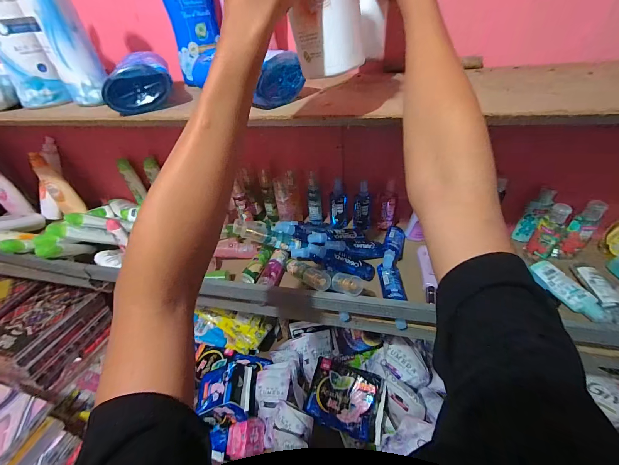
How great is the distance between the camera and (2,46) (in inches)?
17.53

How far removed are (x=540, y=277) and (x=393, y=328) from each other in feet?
1.027

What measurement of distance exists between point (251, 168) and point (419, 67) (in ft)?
1.627

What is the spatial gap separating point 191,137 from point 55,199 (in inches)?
34.05

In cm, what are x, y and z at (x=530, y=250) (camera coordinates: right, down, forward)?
(47.8, 4.0, 61.0)

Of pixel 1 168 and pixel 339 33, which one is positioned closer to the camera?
pixel 339 33

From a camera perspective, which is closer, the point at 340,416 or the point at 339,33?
the point at 339,33

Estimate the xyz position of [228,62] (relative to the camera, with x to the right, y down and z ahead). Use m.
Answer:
(-0.064, -0.133, 0.222)

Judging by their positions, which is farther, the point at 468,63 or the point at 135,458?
the point at 468,63

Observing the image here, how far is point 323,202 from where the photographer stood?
0.732m

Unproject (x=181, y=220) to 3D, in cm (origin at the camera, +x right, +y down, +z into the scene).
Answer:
(-10.7, -1.0, 23.6)

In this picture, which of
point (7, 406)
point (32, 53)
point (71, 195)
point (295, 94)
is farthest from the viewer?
point (71, 195)

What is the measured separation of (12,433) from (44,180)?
61.7cm

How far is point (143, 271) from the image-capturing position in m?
0.225

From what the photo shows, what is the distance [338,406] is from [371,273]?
1.236ft

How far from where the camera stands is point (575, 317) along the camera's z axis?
0.516 m

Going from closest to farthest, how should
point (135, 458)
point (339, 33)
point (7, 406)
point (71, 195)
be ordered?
point (135, 458), point (339, 33), point (7, 406), point (71, 195)

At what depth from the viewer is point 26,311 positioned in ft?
2.686

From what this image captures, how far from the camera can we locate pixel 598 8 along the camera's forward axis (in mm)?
434

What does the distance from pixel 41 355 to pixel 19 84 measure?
0.687 metres

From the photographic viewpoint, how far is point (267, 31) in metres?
0.227

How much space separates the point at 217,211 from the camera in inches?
10.19

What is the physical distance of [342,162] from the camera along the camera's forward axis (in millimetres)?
668
